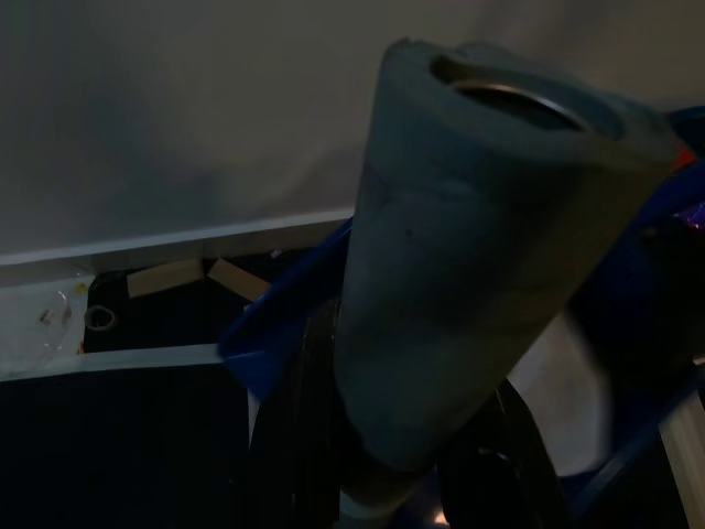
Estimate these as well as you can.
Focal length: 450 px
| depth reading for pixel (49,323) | 67 cm. |
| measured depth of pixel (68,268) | 66 cm. |
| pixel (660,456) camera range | 55 cm. |
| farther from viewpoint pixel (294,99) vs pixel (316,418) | Pixel (294,99). |
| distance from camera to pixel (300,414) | 6 cm. |
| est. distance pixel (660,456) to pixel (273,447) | 65 cm. |
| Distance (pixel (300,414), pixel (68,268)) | 73 cm. |
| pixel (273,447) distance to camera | 6 cm. |
